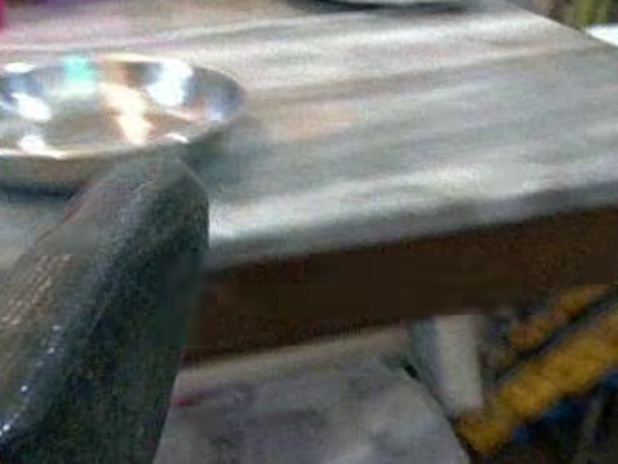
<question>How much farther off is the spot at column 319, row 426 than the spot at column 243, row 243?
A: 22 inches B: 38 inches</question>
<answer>A</answer>
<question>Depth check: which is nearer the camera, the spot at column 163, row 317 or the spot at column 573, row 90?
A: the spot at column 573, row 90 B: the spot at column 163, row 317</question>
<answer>B</answer>
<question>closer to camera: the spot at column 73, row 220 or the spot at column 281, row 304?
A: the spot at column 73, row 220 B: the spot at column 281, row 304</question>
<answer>A</answer>
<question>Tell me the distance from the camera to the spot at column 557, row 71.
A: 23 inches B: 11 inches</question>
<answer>A</answer>
